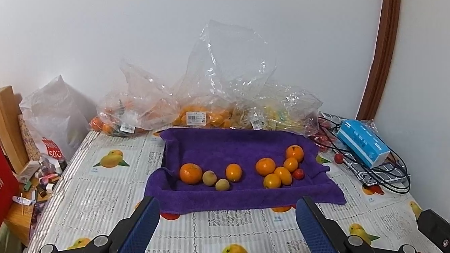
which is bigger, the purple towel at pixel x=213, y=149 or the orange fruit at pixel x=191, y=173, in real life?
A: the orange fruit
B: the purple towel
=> B
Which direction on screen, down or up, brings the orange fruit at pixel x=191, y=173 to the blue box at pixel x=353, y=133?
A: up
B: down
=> A
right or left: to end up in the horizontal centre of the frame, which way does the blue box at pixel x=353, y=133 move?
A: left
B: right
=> A
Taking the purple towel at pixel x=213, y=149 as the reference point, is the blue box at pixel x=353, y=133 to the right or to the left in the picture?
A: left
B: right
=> B
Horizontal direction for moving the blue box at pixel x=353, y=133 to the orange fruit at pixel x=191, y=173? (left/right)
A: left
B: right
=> A
